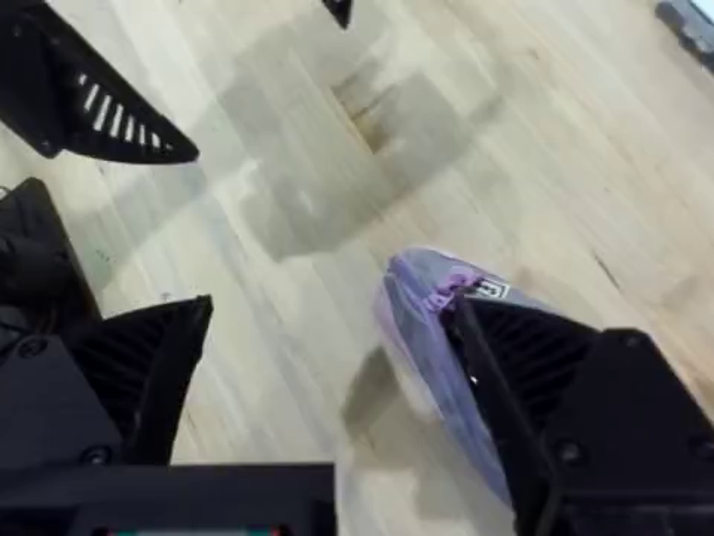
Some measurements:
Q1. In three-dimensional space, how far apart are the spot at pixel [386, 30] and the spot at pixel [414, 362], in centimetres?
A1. 28 cm

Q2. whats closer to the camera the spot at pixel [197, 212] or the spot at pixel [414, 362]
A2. The spot at pixel [414, 362]

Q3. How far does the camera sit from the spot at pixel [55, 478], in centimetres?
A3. 10 cm

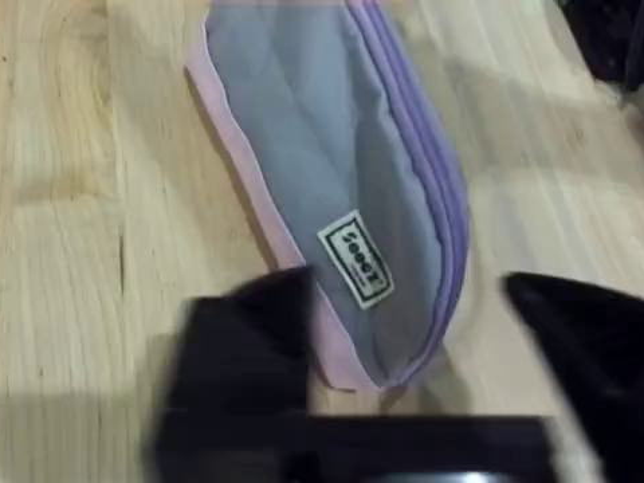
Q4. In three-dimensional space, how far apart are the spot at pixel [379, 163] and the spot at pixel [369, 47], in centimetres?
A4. 5 cm

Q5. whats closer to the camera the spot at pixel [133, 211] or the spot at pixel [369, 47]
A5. The spot at pixel [369, 47]

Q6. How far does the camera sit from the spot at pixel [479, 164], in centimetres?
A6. 34 cm

